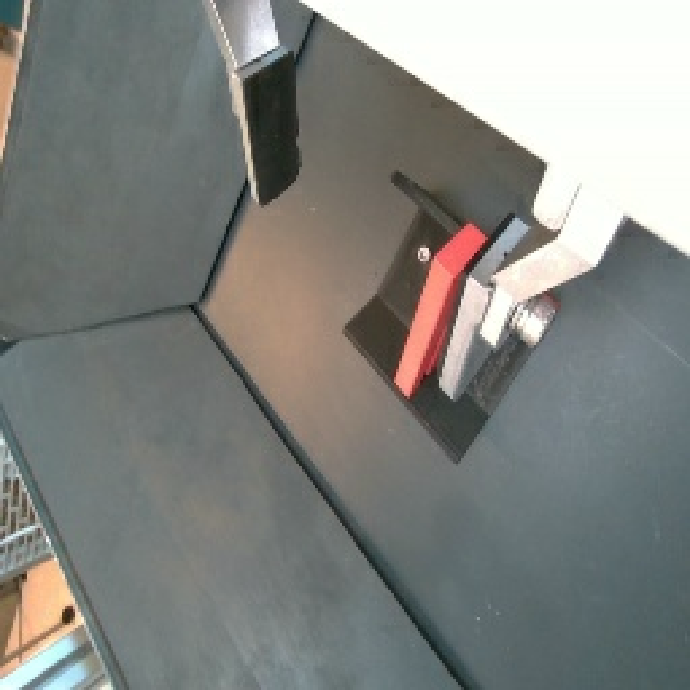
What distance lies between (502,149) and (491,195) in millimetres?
26

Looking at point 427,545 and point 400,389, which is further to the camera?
point 427,545

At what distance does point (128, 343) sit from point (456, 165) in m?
0.367

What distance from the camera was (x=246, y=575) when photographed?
37.4 cm

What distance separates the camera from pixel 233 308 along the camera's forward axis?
1.499 feet

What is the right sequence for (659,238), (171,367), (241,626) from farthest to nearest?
(171,367) → (241,626) → (659,238)

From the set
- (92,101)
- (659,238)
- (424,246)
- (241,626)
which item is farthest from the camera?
(92,101)

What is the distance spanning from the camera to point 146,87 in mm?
386

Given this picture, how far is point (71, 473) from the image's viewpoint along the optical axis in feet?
1.335

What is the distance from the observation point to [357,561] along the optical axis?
37.8 centimetres

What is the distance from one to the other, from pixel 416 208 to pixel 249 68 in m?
0.234

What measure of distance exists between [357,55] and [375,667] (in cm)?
39.3

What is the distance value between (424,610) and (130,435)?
0.310 meters

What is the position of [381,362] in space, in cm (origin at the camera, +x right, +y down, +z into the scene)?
(3.5, 1.1, 33.5)

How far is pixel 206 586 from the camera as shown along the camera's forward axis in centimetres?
37.1

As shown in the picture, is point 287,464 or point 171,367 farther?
point 171,367

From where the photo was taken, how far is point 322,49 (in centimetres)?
38.4

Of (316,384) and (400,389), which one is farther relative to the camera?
(316,384)

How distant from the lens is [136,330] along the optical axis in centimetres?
47.0

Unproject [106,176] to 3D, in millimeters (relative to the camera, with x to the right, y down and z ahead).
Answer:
(-228, -125, 412)

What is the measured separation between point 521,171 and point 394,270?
11.0 cm

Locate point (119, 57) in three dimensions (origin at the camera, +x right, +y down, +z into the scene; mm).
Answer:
(-195, -194, 375)

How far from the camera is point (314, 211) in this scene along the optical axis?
39.9 centimetres
